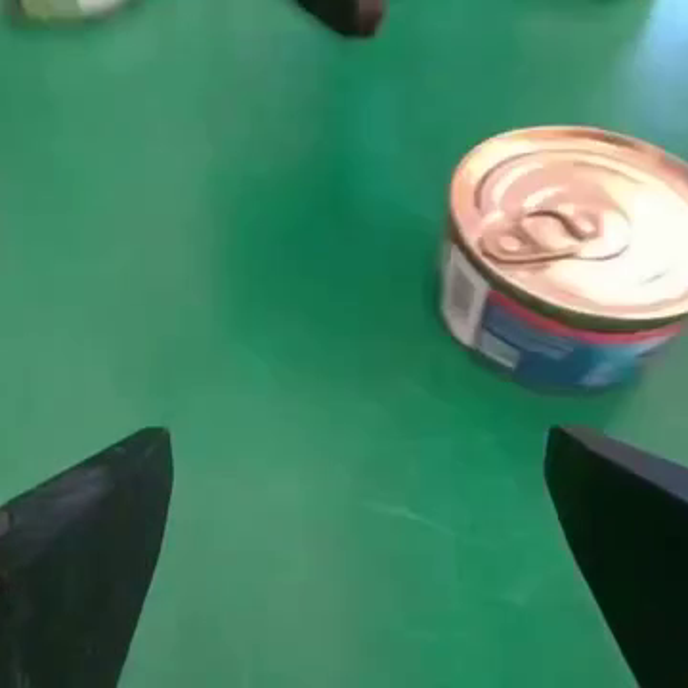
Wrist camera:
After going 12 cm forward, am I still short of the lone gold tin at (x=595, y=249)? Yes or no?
No.

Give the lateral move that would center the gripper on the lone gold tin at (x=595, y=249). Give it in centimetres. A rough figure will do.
7 to the right

